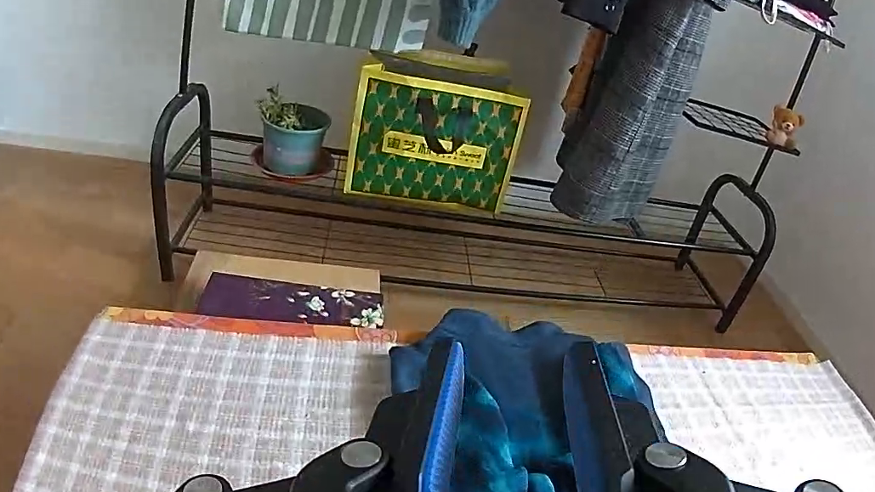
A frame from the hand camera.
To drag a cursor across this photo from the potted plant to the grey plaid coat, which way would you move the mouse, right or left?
right

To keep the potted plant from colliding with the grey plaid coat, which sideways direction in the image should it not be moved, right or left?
right

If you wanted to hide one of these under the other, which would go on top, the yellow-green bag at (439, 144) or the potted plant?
the yellow-green bag

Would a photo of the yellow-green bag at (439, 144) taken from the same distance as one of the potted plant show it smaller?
no

